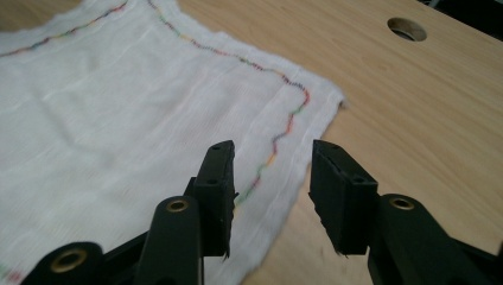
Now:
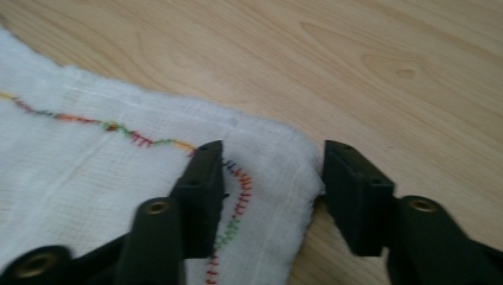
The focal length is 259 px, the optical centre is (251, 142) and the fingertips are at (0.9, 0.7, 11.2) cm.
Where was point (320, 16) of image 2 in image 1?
[342, 38]
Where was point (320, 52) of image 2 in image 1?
[342, 52]
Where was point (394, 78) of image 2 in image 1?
[377, 69]
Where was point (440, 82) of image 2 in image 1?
[399, 74]
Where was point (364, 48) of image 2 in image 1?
[363, 54]
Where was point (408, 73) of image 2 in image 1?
[384, 68]
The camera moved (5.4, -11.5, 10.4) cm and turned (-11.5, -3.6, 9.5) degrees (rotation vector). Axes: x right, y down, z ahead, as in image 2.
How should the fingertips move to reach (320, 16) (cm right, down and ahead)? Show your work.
In image 1: (342, 38)
Lens distortion: small
Corrected for the turn = (342, 38) rotated by (11.5, 3.6, -9.5) degrees = (347, -50)
Shift in y = -50 − 16 = -66 px
Pixels from centre = -50 − 142 = -192 px
Depth = (focal length × move down − pixels from centre × move ahead) ÷ shift = (259 × (-11.5) − (-192) × 10.4) ÷ (-66) = (-2978.5 − (-1996.8)) ÷ (-66) = -981.7 ÷ (-66) = 14.9 cm
Right of the camera = (x − centre x) × depth ÷ focal length = (320 − 251) × 14.9 ÷ 259 = 4.0 cm
Down from the camera = (y − centre y) × depth ÷ focal length = (16 − 142) × 14.9 ÷ 259 = -7.2 cm
Offset = (right, down, depth) − fingertips = (4.0, -7.2, 14.9) − (0.9, 0.7, 11.2) = (3.1, -7.9, 3.7) cm
Between the fingers? no
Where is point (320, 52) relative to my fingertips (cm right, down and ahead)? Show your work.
In image 1: (342, 52)
Lens distortion: small
Corrected for the turn = (342, 52) rotated by (11.5, 3.6, -9.5) degrees = (348, -32)
Shift in y = -32 − 52 = -84 px
Pixels from centre = -32 − 142 = -174 px
Depth = (focal length × move down − pixels from centre × move ahead) ÷ shift = (259 × (-11.5) − (-174) × 10.4) ÷ (-84) = (-2978.5 − (-1809.6)) ÷ (-84) = -1168.9 ÷ (-84) = 13.9 cm
Right of the camera = (x − centre x) × depth ÷ focal length = (320 − 251) × 13.9 ÷ 259 = 3.7 cm
Down from the camera = (y − centre y) × depth ÷ focal length = (52 − 142) × 13.9 ÷ 259 = -4.8 cm
Offset = (right, down, depth) − fingertips = (3.7, -4.8, 13.9) − (0.9, 0.7, 11.2) = (2.8, -5.5, 2.7) cm
Between the fingers? no
